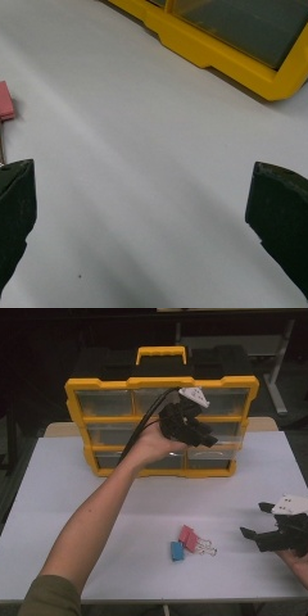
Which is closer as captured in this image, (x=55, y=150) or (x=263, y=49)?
(x=55, y=150)

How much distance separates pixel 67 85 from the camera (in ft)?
0.746

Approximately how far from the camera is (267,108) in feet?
0.788

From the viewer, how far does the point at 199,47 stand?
0.835 feet

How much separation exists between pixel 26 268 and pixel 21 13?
0.905 ft

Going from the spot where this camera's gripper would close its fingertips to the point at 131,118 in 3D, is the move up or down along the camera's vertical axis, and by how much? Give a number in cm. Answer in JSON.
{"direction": "up", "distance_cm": 3.3}

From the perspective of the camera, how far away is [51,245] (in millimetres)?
147

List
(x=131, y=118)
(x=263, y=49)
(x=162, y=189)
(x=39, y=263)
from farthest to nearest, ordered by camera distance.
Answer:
(x=263, y=49) → (x=131, y=118) → (x=162, y=189) → (x=39, y=263)

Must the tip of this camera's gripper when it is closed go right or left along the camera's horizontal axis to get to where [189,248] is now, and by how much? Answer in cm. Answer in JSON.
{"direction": "right", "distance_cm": 2.6}

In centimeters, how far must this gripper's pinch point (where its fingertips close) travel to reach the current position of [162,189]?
7.0

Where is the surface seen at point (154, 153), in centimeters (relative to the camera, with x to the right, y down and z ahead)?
(0.0, 0.0, 19.6)

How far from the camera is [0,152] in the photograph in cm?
17.4

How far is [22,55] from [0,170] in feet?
0.657

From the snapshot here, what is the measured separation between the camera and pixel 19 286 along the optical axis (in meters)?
0.132

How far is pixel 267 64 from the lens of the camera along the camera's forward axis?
0.236 metres

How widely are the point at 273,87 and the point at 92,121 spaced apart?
0.142m

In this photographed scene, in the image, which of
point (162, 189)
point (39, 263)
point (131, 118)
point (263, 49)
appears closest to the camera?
point (39, 263)

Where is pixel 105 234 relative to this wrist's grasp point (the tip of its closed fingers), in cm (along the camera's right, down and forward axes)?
(-2.0, 3.9, 4.3)

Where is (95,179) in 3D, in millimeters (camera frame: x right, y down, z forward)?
(-38, 16, 177)

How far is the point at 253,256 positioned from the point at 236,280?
0.058ft

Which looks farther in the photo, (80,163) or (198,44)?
(198,44)

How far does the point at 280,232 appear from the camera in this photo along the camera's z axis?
0.288 feet

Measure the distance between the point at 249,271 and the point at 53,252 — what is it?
10.6 cm

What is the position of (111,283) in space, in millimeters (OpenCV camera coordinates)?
(-22, 66, 141)

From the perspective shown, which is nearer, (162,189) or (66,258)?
(66,258)

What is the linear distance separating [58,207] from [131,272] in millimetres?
57

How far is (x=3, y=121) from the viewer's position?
0.194 m
